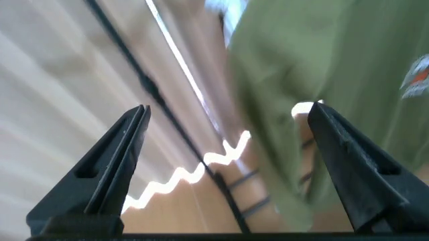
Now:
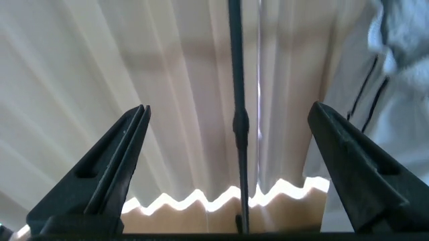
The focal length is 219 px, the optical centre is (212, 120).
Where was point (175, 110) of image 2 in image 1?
[116, 100]
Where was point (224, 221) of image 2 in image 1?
[206, 183]
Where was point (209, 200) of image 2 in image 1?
[190, 172]
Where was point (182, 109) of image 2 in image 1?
[122, 97]
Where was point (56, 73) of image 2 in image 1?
out of view
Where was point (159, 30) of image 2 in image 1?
[65, 34]
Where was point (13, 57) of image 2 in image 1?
out of view
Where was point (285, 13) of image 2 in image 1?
out of view
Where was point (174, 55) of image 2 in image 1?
[90, 52]
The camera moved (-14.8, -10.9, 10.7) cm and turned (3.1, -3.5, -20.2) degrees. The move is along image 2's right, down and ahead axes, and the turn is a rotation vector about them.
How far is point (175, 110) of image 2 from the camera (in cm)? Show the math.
In image 1: (116, 100)
Lens distortion: small
With the camera's turn undone = (116, 100) rotated by (-3.1, 3.5, 20.2) degrees = (142, 83)
Parallax in x = 142 - 175 = -33 px
Pixels from centre = 142 - 212 = -70 px
Depth = (focal length * move right - pixels from centre * move ahead) / parallax = (219 * (-14.8) - (-70) * 10.7) / (-33) = (-3241.2 - (-749)) / (-33) = -2492.2 / (-33) = 75.5 cm
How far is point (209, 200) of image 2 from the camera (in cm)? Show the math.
In image 1: (190, 172)
Lens distortion: small
With the camera's turn undone = (190, 172) rotated by (-3.1, 3.5, 20.2) degrees = (184, 175)
Parallax in x = 184 - 209 = -25 px
Pixels from centre = 184 - 212 = -28 px
Depth = (focal length * move right - pixels from centre * move ahead) / parallax = (219 * (-14.8) - (-28) * 10.7) / (-25) = (-3241.2 - (-299.6)) / (-25) = -2941.6 / (-25) = 117.7 cm
